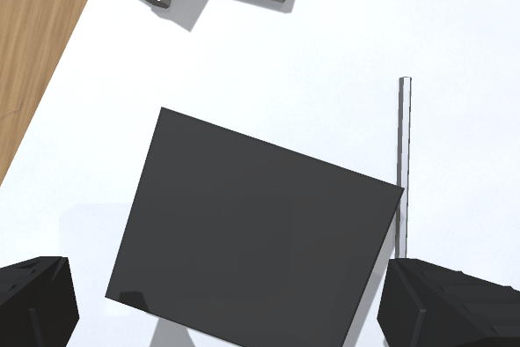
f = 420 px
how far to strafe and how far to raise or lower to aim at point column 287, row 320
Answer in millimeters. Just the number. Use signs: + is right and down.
[15, 20]
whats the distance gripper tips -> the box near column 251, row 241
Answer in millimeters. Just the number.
22
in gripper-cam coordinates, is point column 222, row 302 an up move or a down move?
down
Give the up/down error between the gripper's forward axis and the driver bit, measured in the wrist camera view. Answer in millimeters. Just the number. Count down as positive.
-13
